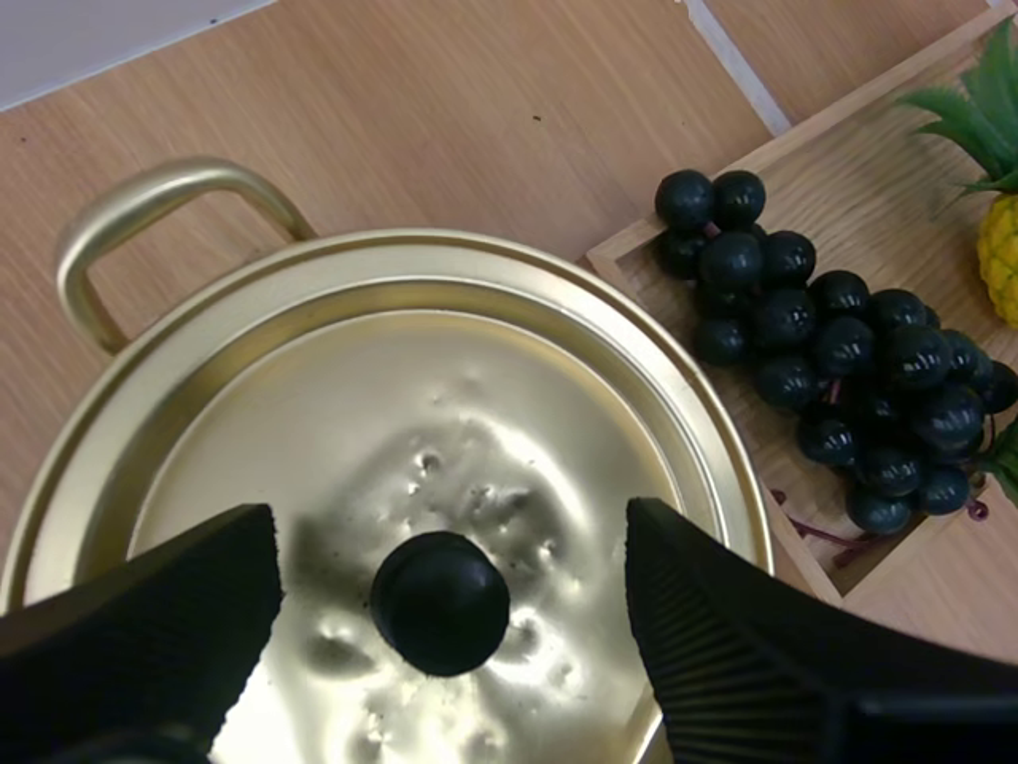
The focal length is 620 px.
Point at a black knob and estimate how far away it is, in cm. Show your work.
Pixel: (441, 602)
Endpoints: (395, 650), (487, 557)
Apparent size = sqrt((487 - 395)**2 + (650 - 557)**2) = 131 px
Actual size ~ 2.4 cm
Distance from the camera = focal length * actual size / apparent size = 620 * 2.4 / 131 = 11.4 cm
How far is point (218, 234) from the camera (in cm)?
21.7
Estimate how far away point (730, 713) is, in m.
0.073
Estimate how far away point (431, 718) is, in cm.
13.5
